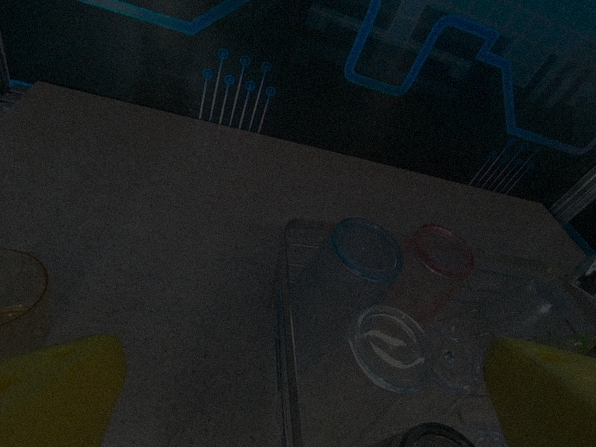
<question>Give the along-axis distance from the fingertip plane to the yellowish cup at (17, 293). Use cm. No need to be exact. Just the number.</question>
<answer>18</answer>
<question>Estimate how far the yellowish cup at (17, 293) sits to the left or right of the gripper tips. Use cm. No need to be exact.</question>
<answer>left: 25</answer>
